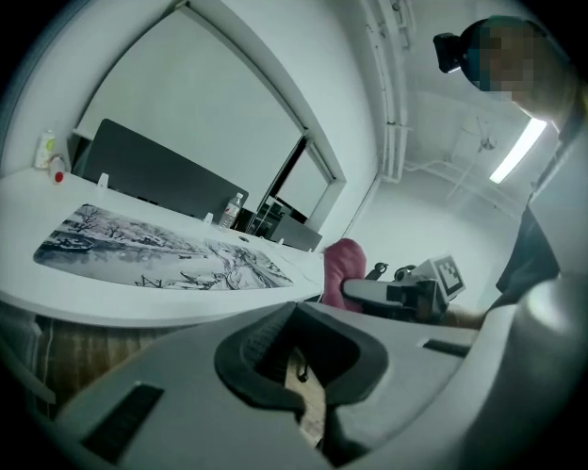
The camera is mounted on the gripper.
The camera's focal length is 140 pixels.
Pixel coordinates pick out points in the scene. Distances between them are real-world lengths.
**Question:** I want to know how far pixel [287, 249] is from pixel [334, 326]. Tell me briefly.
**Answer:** approx 1.14 metres

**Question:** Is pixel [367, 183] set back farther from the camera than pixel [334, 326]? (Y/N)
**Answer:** Y.

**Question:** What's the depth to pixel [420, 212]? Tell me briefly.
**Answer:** 2.13 metres from the camera.

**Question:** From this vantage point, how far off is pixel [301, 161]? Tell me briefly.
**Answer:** Somewhere near 1.32 metres.

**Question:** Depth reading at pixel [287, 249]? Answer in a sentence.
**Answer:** I'd estimate 1.20 metres.

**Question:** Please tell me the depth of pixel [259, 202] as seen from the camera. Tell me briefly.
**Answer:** Looks like 1.15 metres.

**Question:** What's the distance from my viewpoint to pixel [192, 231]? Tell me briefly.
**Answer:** Depth: 0.53 metres.

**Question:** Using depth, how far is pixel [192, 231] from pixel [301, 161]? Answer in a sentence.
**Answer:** I get 1.17 metres.

